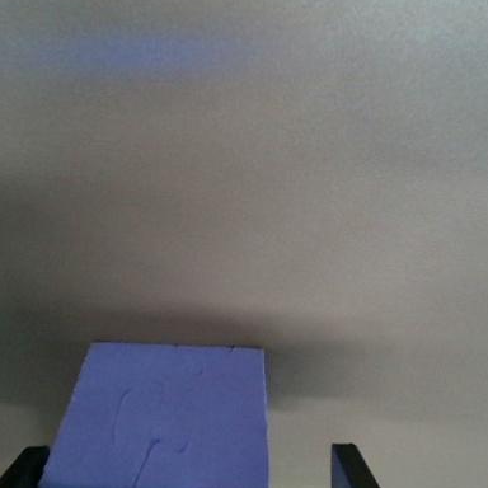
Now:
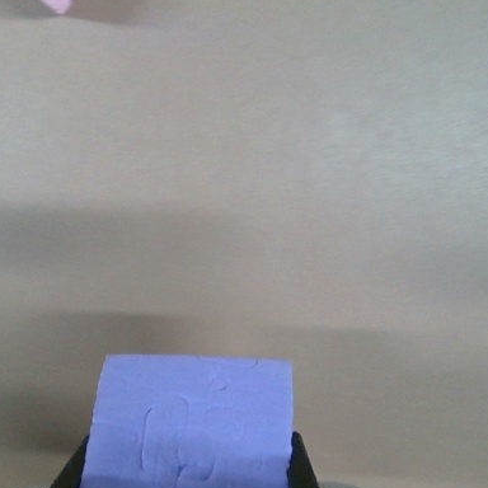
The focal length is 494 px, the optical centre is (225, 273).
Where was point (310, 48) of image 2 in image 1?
out of view
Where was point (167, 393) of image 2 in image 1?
moved
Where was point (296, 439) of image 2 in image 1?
on the gripper
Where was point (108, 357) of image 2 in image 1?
moved
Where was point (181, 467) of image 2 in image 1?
moved
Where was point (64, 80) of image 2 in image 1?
out of view
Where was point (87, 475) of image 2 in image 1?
on the gripper
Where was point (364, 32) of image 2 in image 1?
out of view
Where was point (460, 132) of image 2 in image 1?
out of view
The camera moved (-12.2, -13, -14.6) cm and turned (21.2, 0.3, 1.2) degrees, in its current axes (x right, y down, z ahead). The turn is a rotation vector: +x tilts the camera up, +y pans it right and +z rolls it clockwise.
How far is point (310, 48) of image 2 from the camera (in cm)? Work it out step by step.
Match in image 1: out of view, so can't triangulate
Depth by eye: about 24.3 cm
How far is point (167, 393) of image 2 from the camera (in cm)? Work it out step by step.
Match in image 1: it moved, so can't triangulate
Depth by eye: about 14.9 cm
